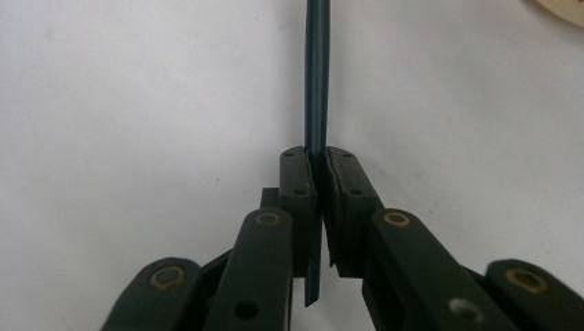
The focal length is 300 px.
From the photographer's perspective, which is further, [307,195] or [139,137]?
[139,137]

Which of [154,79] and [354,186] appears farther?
[154,79]

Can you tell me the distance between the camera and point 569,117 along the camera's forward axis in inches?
4.57

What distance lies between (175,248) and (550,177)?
0.501 ft

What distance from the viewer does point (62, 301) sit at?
0.403 ft

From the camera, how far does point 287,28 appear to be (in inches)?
4.42

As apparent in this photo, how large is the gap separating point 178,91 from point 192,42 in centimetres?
1.9

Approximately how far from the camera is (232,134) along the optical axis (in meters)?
0.116

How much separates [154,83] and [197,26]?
0.088 ft

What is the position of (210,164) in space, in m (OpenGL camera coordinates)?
(-0.032, 0.000, -0.118)

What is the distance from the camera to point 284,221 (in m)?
0.068

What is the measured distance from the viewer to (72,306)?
123 millimetres

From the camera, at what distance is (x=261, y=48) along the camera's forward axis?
11.3 cm

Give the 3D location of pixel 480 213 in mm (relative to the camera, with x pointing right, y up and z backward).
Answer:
(75, -19, -119)

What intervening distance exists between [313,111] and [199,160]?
0.053 m

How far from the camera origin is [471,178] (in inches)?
4.64
